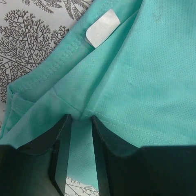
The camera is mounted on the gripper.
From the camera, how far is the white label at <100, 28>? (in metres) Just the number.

0.125

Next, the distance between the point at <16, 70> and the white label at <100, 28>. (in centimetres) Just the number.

7.7

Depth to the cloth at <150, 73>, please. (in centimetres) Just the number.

14.6

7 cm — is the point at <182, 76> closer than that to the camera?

no

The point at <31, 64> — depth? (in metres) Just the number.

0.130

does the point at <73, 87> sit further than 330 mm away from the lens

no

